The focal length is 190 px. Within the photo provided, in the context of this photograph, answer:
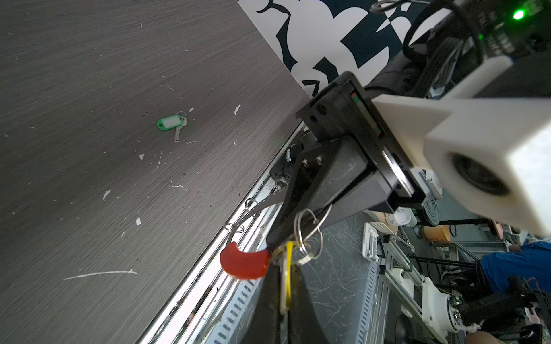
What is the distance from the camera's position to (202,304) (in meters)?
0.334

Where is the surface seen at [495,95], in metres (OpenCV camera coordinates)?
(0.067, -0.020, 0.060)

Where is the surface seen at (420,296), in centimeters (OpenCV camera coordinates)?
(52.0, 46.8, 72.8)

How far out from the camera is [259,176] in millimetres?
480

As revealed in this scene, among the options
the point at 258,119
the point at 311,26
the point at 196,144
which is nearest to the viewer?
the point at 196,144

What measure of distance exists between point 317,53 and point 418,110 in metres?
0.662

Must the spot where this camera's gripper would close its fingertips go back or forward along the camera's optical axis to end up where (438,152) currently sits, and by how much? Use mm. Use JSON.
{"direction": "back", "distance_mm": 23}

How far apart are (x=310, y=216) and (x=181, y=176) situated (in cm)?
33.4

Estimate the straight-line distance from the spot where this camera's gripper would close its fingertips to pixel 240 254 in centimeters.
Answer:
3.5

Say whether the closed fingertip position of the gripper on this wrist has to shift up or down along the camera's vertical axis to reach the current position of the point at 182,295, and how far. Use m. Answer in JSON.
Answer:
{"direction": "down", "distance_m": 0.155}

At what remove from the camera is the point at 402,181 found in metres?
0.128

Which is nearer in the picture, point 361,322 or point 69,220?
point 69,220

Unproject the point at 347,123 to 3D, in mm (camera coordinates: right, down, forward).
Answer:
(38, -23, 115)

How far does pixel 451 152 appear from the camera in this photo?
6.7 cm

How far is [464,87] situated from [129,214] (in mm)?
410

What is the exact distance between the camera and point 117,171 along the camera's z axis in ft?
1.040

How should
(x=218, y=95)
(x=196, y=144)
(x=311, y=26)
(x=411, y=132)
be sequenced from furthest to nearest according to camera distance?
(x=311, y=26)
(x=218, y=95)
(x=196, y=144)
(x=411, y=132)

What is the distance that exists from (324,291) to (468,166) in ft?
1.713

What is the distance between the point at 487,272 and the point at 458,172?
8.585 ft

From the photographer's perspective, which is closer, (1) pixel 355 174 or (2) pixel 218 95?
(1) pixel 355 174

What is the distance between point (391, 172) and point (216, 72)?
1.617 ft

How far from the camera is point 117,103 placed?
1.126ft

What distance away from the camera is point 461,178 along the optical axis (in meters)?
0.072

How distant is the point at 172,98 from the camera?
40.5 cm

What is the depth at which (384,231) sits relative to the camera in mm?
687

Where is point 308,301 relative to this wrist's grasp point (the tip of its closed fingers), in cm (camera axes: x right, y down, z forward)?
(1.0, -0.5, -2.5)
